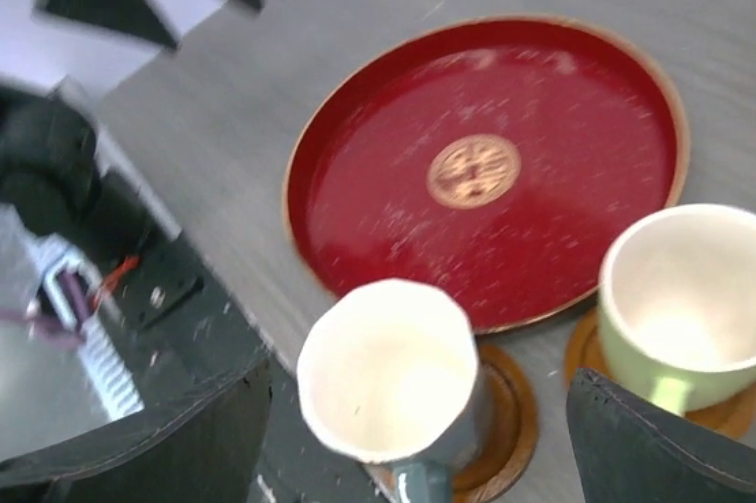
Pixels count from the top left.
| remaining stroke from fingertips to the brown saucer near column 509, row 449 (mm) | 58 |
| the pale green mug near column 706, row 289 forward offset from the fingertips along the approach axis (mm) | 109 |
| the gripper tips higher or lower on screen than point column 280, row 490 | higher |
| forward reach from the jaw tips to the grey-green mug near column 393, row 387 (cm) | 6 |
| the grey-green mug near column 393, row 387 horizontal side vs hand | left |
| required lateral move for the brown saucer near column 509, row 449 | right |
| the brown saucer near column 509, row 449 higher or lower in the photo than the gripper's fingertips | lower |
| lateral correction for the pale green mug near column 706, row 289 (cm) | right 15 |
